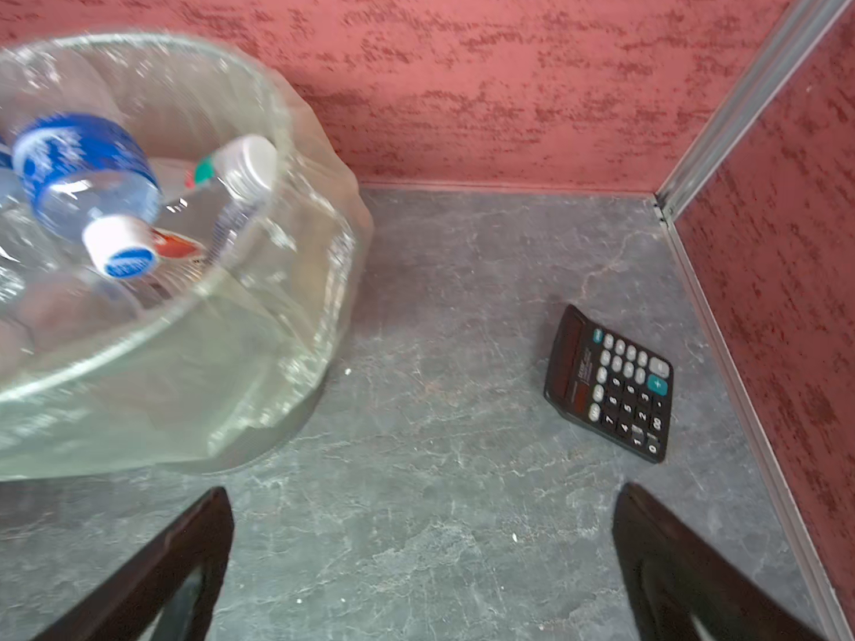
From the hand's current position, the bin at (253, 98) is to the left.
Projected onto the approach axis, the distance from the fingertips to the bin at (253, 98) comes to 9 inches.
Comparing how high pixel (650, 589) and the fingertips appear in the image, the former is lower.
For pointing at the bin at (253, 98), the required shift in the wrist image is up.
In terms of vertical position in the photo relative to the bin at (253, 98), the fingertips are further down.
